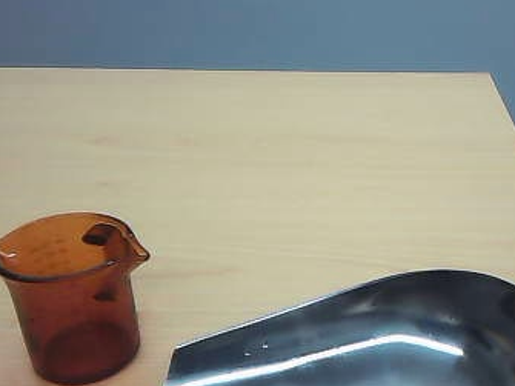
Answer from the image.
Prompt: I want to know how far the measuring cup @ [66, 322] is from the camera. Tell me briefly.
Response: 30.5cm or so.

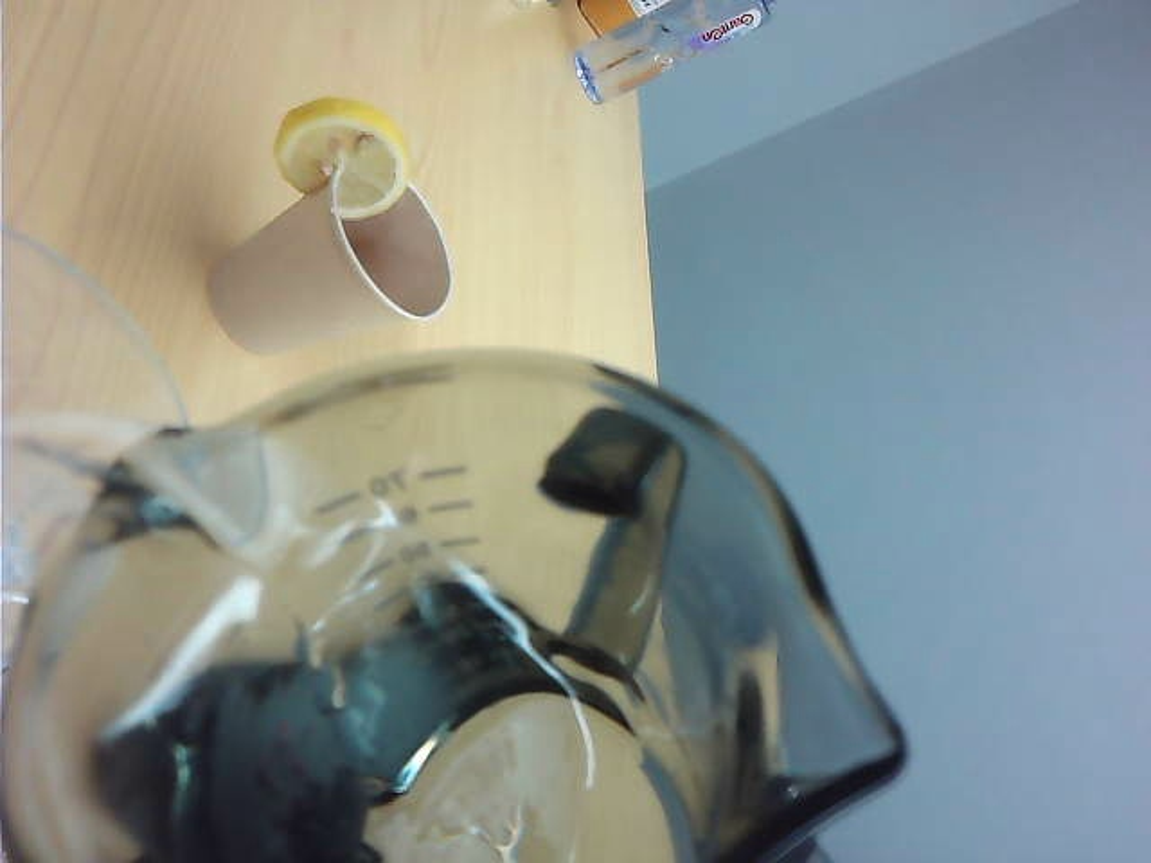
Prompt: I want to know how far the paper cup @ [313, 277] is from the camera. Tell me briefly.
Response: 35.0cm or so.

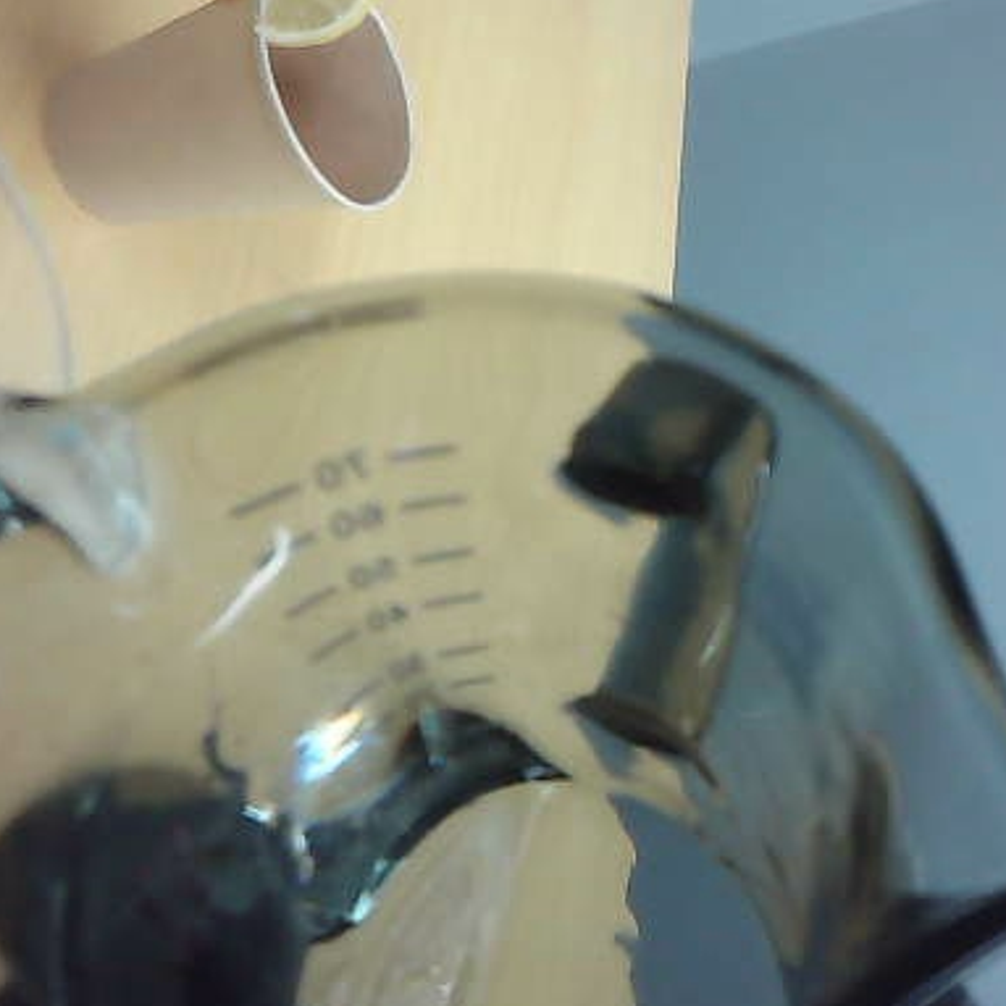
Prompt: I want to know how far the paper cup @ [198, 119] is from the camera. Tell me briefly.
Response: 34.6cm or so.

